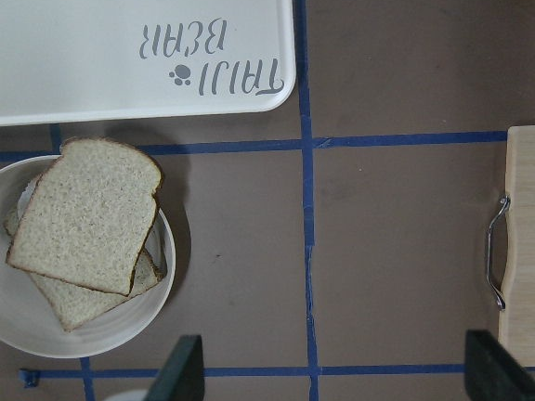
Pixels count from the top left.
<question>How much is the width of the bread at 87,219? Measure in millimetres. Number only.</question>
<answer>104</answer>
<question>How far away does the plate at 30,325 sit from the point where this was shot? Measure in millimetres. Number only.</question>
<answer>446</answer>
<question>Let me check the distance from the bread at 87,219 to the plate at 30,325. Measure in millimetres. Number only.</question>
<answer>157</answer>
